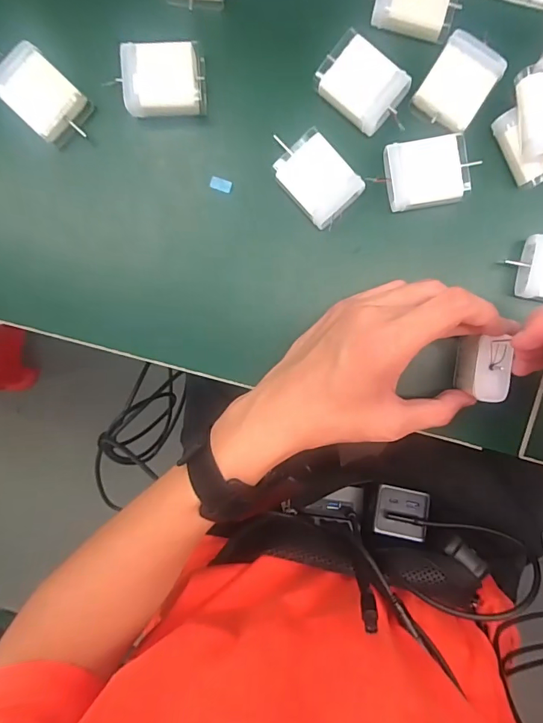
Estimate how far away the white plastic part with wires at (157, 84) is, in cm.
28.9
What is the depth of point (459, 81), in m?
0.277
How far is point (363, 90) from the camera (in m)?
0.279
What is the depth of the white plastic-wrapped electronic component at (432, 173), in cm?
29.0
